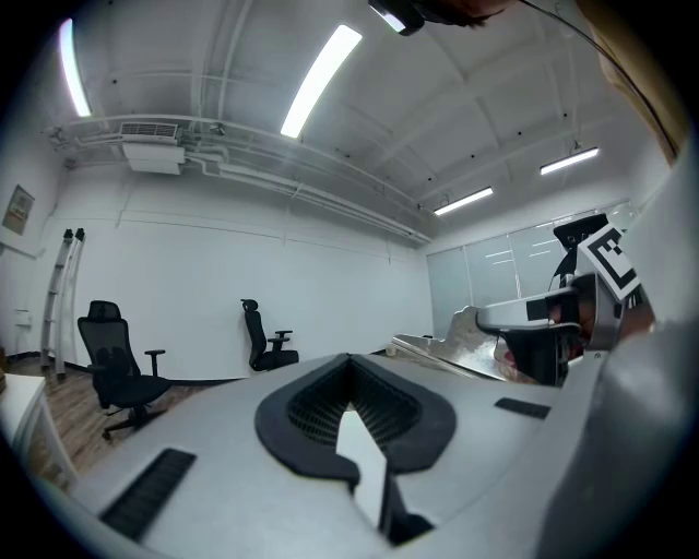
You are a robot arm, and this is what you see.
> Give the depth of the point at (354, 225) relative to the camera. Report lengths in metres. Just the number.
3.35
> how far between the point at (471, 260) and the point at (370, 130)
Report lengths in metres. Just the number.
3.54
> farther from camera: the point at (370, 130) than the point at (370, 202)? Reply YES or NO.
NO
